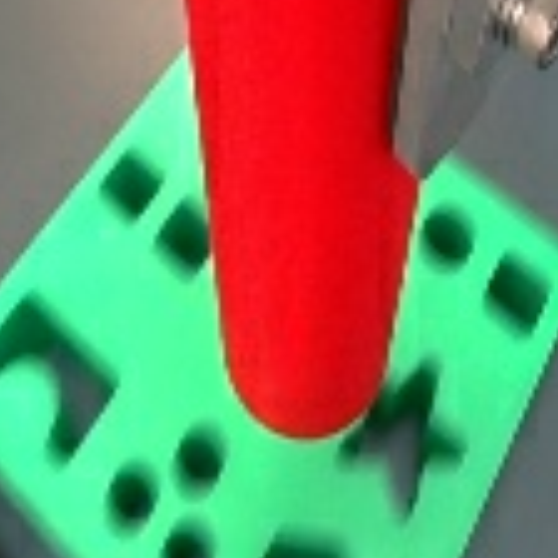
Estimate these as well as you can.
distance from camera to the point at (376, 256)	7 inches.
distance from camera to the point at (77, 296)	15 inches.
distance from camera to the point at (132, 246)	15 inches.
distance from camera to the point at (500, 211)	16 inches.
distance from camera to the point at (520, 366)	15 inches.
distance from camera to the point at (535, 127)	19 inches.
